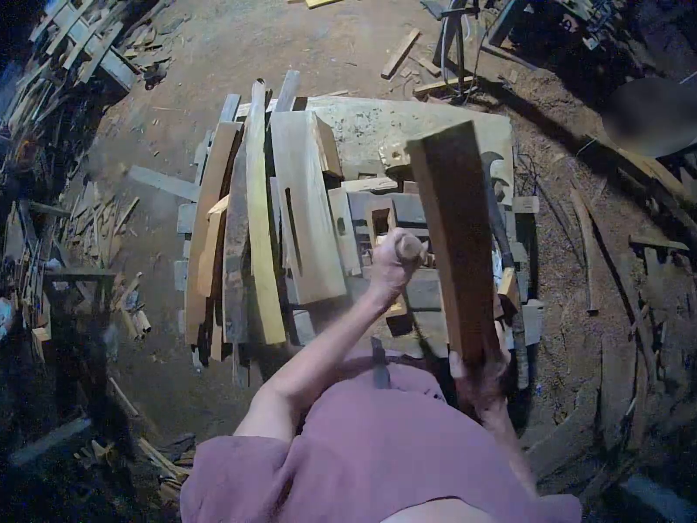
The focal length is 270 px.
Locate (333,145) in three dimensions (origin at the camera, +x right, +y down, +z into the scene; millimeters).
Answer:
(-43, -297, 647)

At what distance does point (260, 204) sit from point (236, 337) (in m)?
0.308

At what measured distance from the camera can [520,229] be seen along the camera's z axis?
1273mm

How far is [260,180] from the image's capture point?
1.813ft

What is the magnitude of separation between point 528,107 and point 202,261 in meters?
1.979

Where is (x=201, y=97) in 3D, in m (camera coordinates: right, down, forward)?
(-1.051, -1.129, 1.399)

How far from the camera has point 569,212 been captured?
1.206 metres

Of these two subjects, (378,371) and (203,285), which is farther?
(203,285)

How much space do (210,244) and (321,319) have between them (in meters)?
0.304

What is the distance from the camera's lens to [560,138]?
49.67 inches

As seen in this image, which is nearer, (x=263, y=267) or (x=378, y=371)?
(x=378, y=371)

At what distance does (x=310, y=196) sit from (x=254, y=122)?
0.246 meters

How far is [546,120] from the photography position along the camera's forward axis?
127.8 cm

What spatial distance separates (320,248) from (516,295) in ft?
1.558

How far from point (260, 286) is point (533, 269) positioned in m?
1.420

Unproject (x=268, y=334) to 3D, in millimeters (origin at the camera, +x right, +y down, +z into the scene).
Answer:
(-171, 155, 539)

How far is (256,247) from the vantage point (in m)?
0.552

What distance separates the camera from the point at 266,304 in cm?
54.5

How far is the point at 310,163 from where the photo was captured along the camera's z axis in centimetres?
56.6

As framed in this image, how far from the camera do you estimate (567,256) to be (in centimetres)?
120.3
